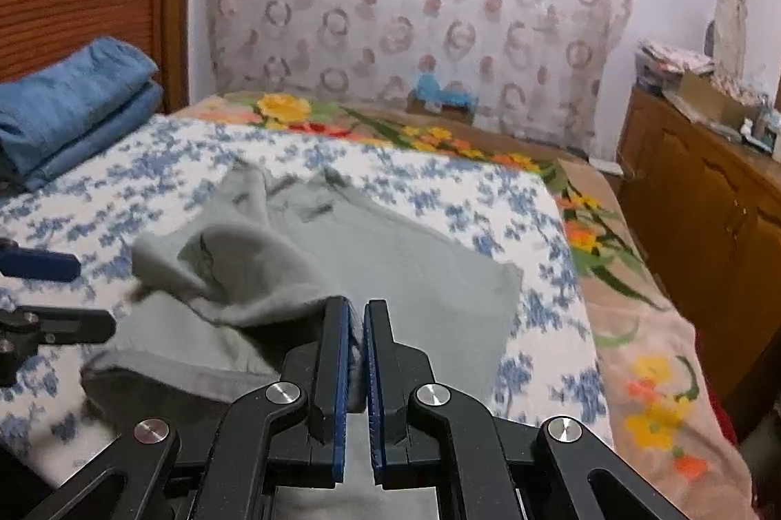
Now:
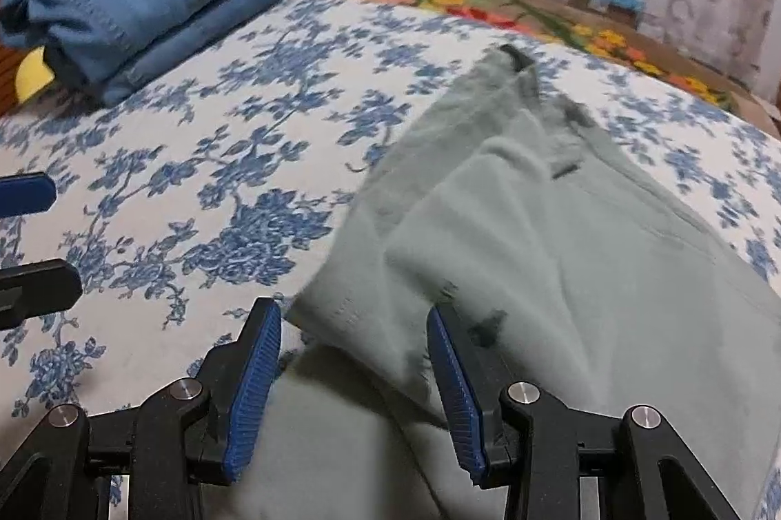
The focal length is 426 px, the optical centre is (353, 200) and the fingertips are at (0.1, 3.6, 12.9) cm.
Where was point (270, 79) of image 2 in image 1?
[140, 176]
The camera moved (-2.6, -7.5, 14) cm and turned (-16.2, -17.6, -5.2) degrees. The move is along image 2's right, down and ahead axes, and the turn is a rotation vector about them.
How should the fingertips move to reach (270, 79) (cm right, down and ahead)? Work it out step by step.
In image 1: (140, 176)
Lens distortion: significant, but it mostly cancels in the depth
Without the rotation = (140, 176) rotated by (16.2, 17.6, 5.2) degrees = (287, 45)
Parallax in y = 45 − 79 = -34 px
Pixels from centre = 45 − 200 = -155 px
Depth = (focal length × move down − pixels from centre × move ahead) / parallax = (426 × (-7.5) − (-155) × 14) / (-34) = (-3195 − (-2170)) / (-34) = -1025 / (-34) = 30.1 cm
Right of the camera ≈ -6.1 cm
Down from the camera ≈ -8.8 cm
From the fingertips = (right, down, depth) − fingertips = (-6.1, -8.8, 30.1) − (0.1, 3.6, 12.9) = (-6.2, -12.4, 17.2) cm
Between the fingers? no
